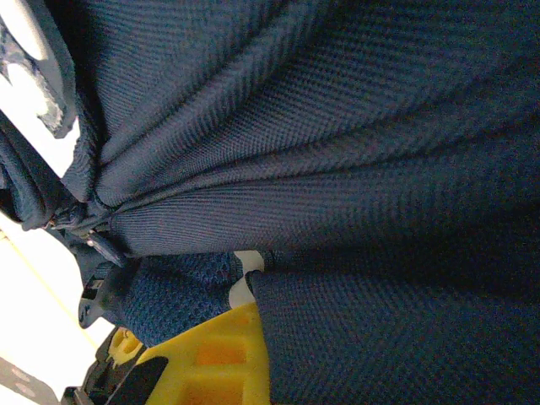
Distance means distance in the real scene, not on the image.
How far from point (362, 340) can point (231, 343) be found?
0.030 m

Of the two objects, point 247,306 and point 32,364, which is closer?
point 247,306

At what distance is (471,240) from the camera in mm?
60

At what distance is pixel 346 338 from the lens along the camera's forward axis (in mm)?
54

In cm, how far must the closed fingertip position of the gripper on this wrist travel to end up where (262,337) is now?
2.5

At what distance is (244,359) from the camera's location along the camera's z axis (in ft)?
0.223

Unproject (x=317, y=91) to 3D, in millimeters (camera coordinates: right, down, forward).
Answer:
(9, -20, 60)

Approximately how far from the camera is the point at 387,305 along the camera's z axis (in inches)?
2.13

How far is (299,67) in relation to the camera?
2.37 inches

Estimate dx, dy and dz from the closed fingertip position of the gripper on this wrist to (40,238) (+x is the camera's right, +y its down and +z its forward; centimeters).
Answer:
(-41.6, 3.2, 50.3)

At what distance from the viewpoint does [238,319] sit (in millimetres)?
80

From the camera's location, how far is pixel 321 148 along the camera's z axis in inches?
2.49

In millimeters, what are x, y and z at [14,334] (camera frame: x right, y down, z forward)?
(-527, 275, 683)

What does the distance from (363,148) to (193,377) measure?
50mm

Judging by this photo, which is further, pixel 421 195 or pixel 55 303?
pixel 55 303

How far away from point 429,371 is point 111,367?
19.9 centimetres

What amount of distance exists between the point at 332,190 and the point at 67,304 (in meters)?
0.793

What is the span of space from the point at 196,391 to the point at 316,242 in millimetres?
36

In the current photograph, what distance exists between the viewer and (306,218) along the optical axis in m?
0.068

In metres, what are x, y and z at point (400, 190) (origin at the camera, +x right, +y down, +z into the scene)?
(0.023, -0.002, 0.057)

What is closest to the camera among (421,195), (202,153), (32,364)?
(421,195)

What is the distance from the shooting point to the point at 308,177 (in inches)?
2.65

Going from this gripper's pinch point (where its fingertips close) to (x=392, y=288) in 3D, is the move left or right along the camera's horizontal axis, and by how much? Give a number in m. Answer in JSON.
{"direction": "right", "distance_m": 0.020}

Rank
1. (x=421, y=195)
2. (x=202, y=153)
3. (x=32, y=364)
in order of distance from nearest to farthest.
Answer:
1. (x=421, y=195)
2. (x=202, y=153)
3. (x=32, y=364)

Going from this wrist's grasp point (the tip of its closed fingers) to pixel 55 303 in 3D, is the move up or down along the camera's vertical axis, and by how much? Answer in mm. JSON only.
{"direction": "down", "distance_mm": 195}

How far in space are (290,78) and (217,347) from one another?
5.6 cm

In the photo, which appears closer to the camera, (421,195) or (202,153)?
(421,195)
